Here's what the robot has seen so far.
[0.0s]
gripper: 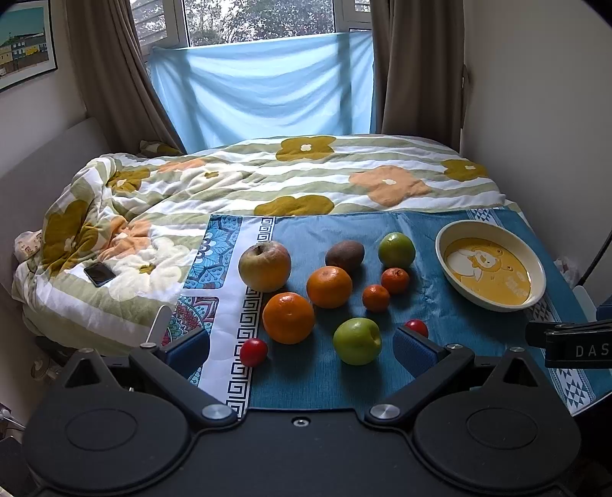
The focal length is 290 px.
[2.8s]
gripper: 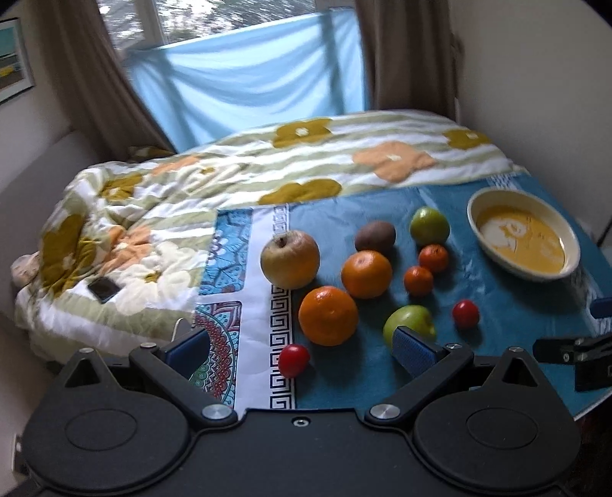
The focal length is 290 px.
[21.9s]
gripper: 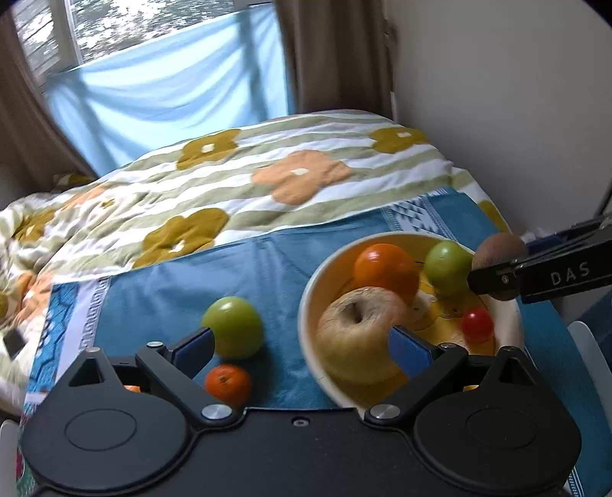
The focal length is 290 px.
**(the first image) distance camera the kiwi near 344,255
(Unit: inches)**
16.1

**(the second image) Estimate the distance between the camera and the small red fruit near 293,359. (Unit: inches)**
10.8

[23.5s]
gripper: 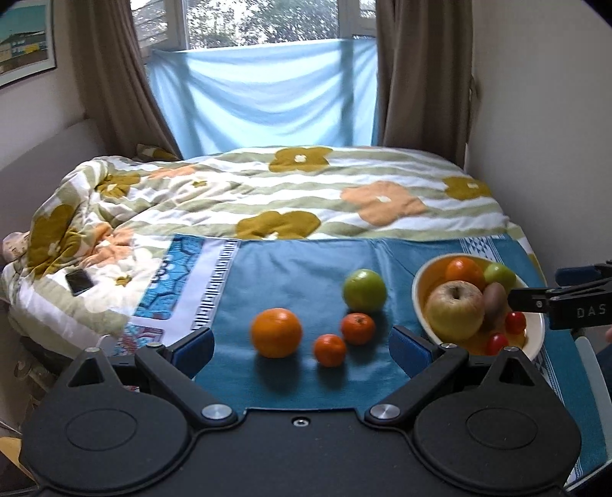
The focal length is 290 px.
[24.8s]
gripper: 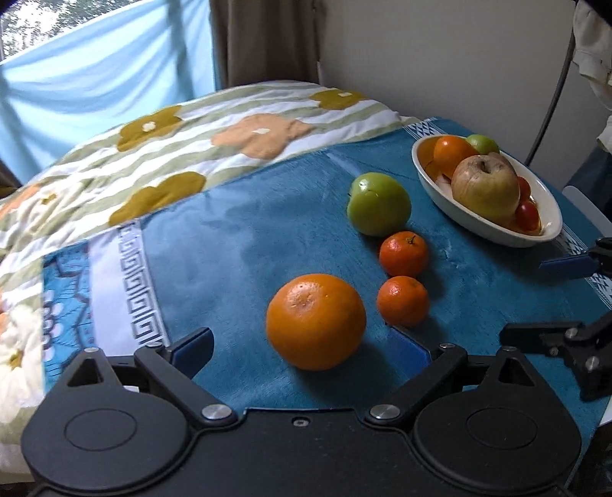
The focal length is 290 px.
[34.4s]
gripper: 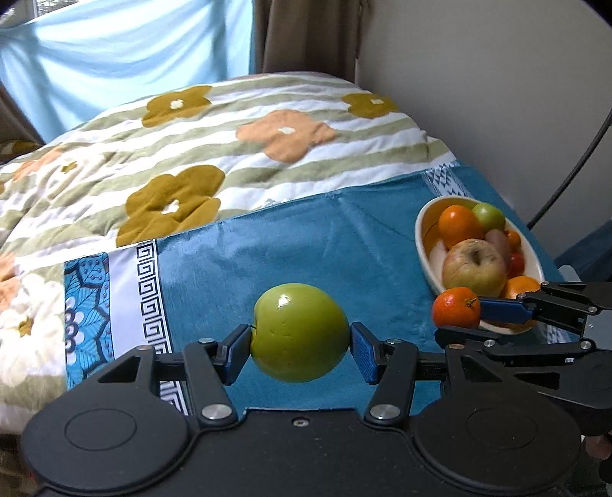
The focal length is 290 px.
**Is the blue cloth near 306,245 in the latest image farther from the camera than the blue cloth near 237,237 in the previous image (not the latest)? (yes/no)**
yes

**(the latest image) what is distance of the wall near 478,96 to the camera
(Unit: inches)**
28.8

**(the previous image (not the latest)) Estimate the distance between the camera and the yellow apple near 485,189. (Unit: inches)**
8.2

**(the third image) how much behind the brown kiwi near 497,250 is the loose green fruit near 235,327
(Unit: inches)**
2.2

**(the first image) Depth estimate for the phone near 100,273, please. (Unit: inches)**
30.0

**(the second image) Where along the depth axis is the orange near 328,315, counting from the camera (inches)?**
10.9

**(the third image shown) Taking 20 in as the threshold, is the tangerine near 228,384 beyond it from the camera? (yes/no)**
no

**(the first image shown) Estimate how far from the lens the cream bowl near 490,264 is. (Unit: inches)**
15.9

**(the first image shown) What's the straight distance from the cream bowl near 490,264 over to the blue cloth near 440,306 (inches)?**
5.7

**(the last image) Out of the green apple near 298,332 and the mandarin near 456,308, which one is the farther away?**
mandarin

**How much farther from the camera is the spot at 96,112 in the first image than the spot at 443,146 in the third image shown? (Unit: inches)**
8.7

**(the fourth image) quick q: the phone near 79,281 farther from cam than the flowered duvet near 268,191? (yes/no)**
no

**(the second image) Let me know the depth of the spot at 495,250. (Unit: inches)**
12.0

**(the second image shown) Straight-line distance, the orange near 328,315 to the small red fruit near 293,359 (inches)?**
2.2

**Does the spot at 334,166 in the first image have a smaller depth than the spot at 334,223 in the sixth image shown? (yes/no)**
no

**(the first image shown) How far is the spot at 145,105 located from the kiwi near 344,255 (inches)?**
65.1

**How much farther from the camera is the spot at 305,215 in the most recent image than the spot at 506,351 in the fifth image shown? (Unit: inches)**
10.4

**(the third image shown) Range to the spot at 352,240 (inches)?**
13.6

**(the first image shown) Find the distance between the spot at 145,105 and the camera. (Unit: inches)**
52.4

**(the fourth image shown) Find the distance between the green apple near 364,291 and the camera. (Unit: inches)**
13.4

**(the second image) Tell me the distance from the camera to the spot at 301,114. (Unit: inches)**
60.7

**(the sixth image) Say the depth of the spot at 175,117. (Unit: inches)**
32.9

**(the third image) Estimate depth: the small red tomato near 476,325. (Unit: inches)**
8.3

